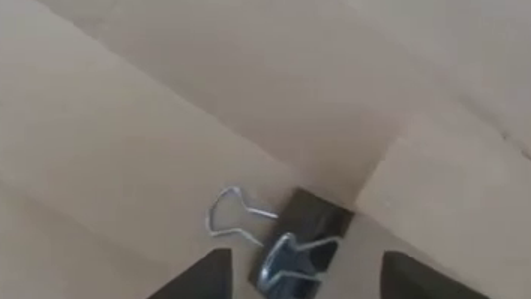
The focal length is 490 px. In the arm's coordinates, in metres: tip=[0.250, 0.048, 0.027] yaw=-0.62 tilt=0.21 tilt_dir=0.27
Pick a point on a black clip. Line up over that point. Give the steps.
Black clip: at (300, 245)
Where the gripper would land: (282, 228)
Offset right in the picture ≈ 0.006 m
Offset up in the picture ≈ -0.005 m
Picture right, in the arm's axes = (cos(yaw), sin(yaw)) = (cos(-0.62), sin(-0.62)) = (0.814, -0.581)
Picture up, in the arm's axes = (-sin(yaw), cos(yaw)) = (0.581, 0.814)
Move = offset right * picture right + offset up * picture up = 0.006 * (0.814, -0.581) + (-0.005) * (0.581, 0.814) = (0.002, -0.008) m
Target = tip + move = (0.250, 0.048) + (0.002, -0.008) = (0.252, 0.040) m
Distance to move = sqrt(0.002^2 + (-0.008)^2) = 0.008 m
Lined up to begin with (within 0.02 m)? 0.008 < 0.02, so yes
